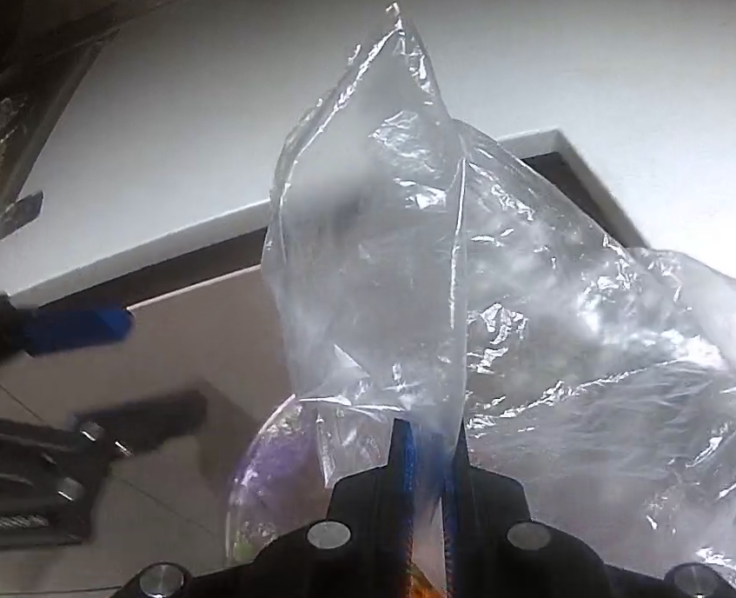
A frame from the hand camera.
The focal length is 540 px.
Along the camera's viewing axis, point <1, 386> is 0.38 meters out.
Compared with point <261, 234>, point <56, 13> is farther from the lens by 0.32 meters.
The distance from the camera to point <118, 101> is 0.46 meters.
Ranking point <215, 142> and point <49, 110> by depth, the farther comes out as point <49, 110>.
